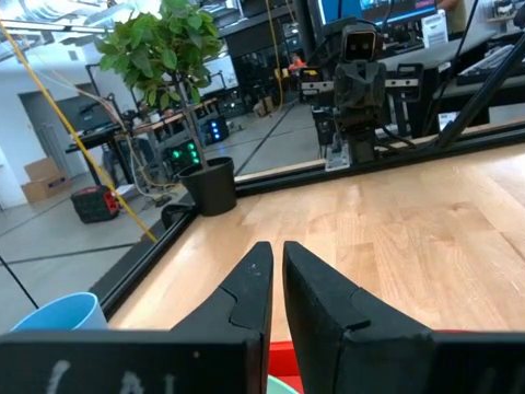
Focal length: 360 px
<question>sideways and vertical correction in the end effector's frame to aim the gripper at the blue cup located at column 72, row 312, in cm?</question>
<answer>Move 17.0 cm to the left and 15.3 cm down.</answer>
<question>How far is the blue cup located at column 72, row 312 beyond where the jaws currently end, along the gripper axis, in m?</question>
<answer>That'd be 0.174 m.</answer>
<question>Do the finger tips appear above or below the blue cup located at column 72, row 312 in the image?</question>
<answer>The finger tips appear above the blue cup located at column 72, row 312 in the image.</answer>
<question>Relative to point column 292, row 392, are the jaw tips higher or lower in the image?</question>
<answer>The jaw tips are higher in the image.</answer>
